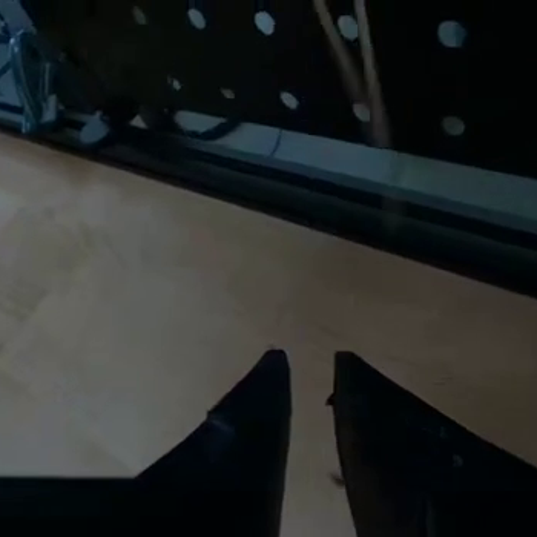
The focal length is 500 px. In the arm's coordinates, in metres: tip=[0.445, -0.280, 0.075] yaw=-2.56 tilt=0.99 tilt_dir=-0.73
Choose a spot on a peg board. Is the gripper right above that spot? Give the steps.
Peg board: pixel (459, 62)
Going straight down, the gripper lands at: (379, 453)
Error right in the image ≈ 0.047 m
Error up in the image ≈ 0.084 m
Image right, in the arm's axes = (cos(yaw), sin(yaw)) = (cos(-2.56), sin(-2.56)) = (-0.836, -0.549)
Image up, in the arm's axes = (-sin(yaw), cos(yaw)) = (0.549, -0.836)
Move = error right × image right + error up × image up = 0.047 × (-0.836, -0.549) + 0.084 × (0.549, -0.836) = (0.007, -0.096) m
Target = tip + move = (0.445, -0.280) + (0.007, -0.096) = (0.452, -0.376) m
Distance to move = √(0.007² + (-0.096)²) = 0.096 m
Lined up (within 0.02 m)? 0.096 ≥ 0.02, so no
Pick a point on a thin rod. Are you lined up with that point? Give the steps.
Thin rod: pixel (370, 71)
Going straight down, the gripper lands at: (379, 453)
Error right in the image ≈ 0.023 m
Error up in the image ≈ 0.100 m
Image right, in the arm's axes = (cos(yaw), sin(yaw)) = (cos(-2.56), sin(-2.56)) = (-0.836, -0.549)
Image up, in the arm's axes = (-sin(yaw), cos(yaw)) = (0.549, -0.836)
Move = error right × image right + error up × image up = 0.023 × (-0.836, -0.549) + 0.100 × (0.549, -0.836) = (0.036, -0.096) m
Target = tip + move = (0.445, -0.280) + (0.036, -0.096) = (0.481, -0.376) m
Distance to move = √(0.036² + (-0.096)²) = 0.103 m
Lined up (within 0.02 m)? 0.103 ≥ 0.02, so no
